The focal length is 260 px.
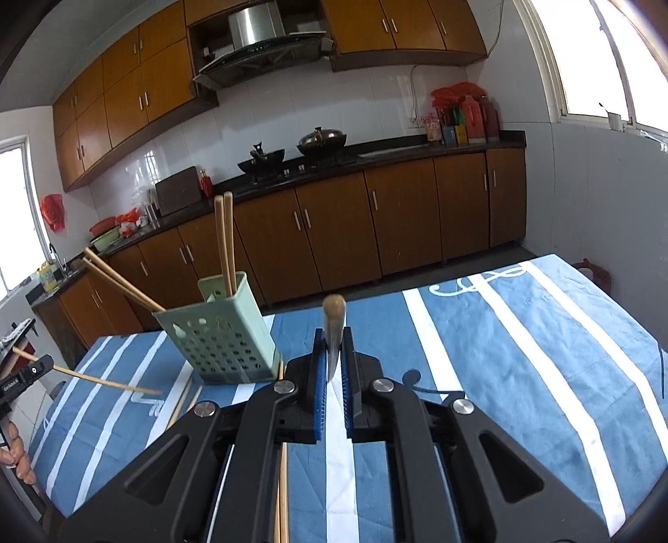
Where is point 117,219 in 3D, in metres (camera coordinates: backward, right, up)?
(-1.613, -1.873, 0.449)

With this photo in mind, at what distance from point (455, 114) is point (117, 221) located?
284.7 cm

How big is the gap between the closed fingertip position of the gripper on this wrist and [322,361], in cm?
3.3

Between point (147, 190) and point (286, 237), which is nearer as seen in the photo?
point (286, 237)

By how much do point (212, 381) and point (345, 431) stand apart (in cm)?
21.0

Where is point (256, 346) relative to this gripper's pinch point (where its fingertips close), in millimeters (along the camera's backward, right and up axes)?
(-162, -94, -53)

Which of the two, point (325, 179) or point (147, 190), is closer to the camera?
point (325, 179)

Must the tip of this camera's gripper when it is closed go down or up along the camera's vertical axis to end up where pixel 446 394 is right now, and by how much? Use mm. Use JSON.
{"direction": "down", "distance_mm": 99}

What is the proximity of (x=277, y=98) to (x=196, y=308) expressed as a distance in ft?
5.912

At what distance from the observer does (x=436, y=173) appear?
1.286m

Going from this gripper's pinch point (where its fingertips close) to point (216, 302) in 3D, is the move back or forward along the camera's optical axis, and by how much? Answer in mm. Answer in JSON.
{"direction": "forward", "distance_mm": 123}

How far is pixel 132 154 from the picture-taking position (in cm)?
153.3

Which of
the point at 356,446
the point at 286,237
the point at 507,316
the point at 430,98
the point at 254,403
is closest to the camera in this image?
the point at 254,403

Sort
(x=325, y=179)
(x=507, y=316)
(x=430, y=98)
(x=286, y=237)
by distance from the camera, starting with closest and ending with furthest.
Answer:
(x=507, y=316)
(x=325, y=179)
(x=286, y=237)
(x=430, y=98)

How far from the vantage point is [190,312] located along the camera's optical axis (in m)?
0.258

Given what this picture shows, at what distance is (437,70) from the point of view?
4.700 feet

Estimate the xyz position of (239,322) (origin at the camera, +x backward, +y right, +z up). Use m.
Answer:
(-0.270, -0.105, -0.056)

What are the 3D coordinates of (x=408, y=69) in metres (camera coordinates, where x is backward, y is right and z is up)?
(-1.438, 0.558, 1.513)

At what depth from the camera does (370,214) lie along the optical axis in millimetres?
1378

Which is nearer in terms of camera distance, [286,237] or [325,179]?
[325,179]

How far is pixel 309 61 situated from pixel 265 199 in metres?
1.126

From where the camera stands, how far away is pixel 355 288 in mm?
1622

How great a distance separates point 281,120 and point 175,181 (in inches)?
36.59

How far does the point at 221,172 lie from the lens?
67.19 inches

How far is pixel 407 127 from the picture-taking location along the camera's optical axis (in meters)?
1.648

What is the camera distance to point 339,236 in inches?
56.09

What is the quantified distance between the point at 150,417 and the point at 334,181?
125.7 centimetres
